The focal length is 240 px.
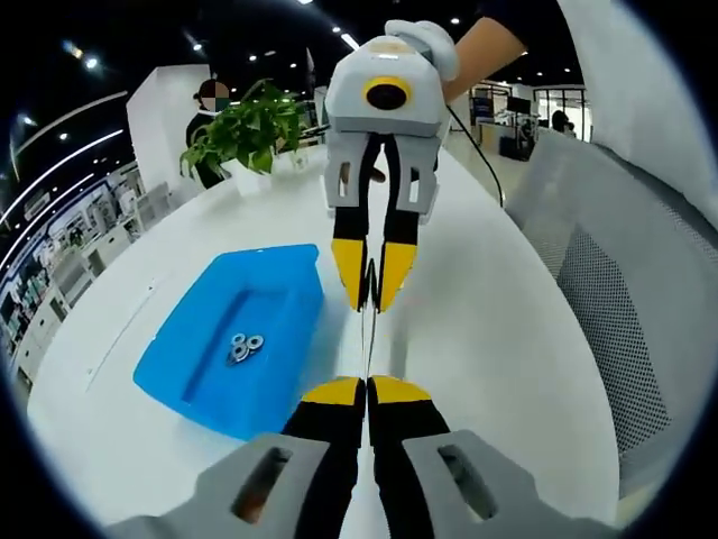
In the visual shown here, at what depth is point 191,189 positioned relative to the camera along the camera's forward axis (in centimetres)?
229.5

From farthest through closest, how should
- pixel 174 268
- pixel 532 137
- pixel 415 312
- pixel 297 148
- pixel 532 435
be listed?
1. pixel 532 137
2. pixel 297 148
3. pixel 174 268
4. pixel 415 312
5. pixel 532 435

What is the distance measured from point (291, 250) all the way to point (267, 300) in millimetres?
63

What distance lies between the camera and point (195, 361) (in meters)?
0.164

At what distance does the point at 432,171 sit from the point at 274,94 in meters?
0.646

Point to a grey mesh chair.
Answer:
(610, 281)

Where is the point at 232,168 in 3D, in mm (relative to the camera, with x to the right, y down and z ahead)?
(-382, -294, 569)

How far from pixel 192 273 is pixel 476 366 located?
1.288 feet

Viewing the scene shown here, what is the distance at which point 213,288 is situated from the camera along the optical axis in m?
0.205

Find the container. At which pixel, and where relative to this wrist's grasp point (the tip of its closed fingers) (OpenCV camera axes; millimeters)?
[201,337], offset (-157, 5, 63)

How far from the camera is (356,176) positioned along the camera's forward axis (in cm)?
15.1

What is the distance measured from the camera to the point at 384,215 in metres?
0.365

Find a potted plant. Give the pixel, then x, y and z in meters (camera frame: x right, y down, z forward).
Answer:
(241, 134), at (-0.315, -0.350, 0.479)

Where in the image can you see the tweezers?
(368, 337)

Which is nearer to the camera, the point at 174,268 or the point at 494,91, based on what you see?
the point at 174,268

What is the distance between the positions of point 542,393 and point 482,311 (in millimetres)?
90

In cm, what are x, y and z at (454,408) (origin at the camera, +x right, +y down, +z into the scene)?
(5.7, 8.7, 12.3)

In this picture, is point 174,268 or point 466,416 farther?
point 174,268

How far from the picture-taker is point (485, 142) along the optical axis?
439.9 centimetres

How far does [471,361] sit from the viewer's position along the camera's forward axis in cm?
14.9

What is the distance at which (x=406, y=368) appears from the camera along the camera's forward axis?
15.4 cm
